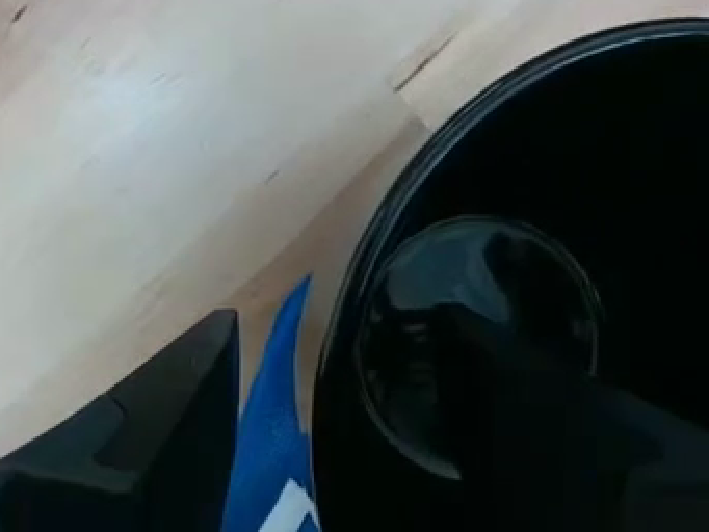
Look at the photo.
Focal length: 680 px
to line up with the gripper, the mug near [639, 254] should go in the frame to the left.
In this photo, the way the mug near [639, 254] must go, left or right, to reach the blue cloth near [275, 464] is left.
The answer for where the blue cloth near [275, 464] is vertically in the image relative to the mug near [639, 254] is down.
